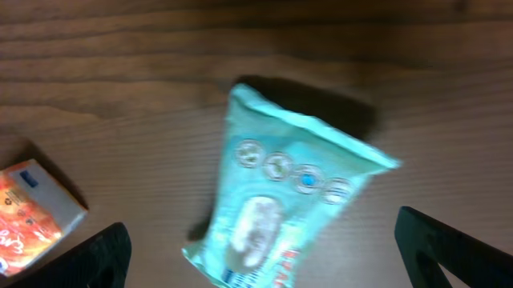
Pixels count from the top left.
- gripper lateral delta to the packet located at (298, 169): 0.8 inches right
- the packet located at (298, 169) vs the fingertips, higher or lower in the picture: higher
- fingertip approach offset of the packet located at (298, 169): 1.3 inches
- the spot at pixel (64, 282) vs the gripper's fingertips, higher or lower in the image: lower
